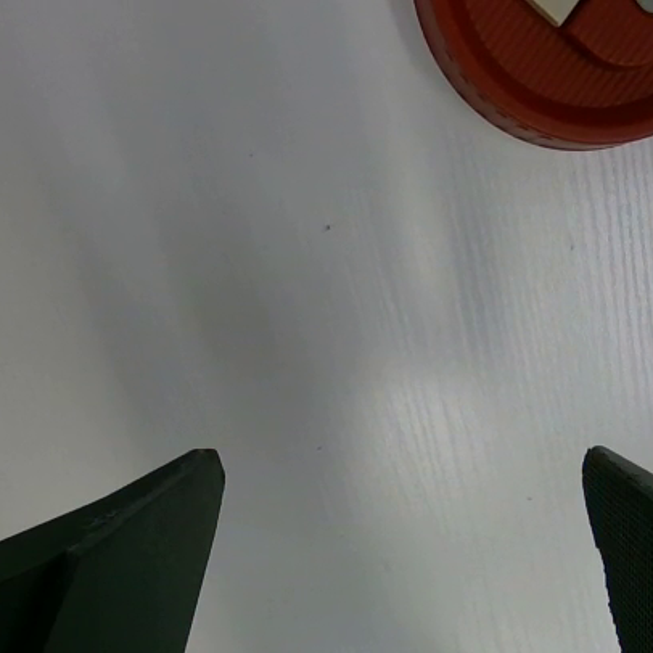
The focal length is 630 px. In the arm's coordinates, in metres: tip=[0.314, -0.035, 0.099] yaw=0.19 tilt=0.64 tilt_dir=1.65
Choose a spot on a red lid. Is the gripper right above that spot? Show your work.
Red lid: pixel (571, 73)
Spot straight below the gripper: (381, 382)
Gap right in the picture: about 0.060 m
Gap up in the picture: about 0.101 m
Picture right, in the arm's axes = (cos(yaw), sin(yaw)) = (cos(0.19), sin(0.19)) = (0.982, 0.189)
Picture up, in the arm's axes = (-sin(yaw), cos(yaw)) = (-0.189, 0.982)
Move = gap right * picture right + gap up * picture up = 0.060 * (0.982, 0.189) + 0.101 * (-0.189, 0.982) = (0.040, 0.111) m
New position = tip + move = (0.314, -0.035) + (0.040, 0.111) = (0.354, 0.076) m
Length of the move = sqrt(0.040^2 + 0.111^2) = 0.118 m
Lined up (within 0.02 m)? 0.118 >= 0.02, so no
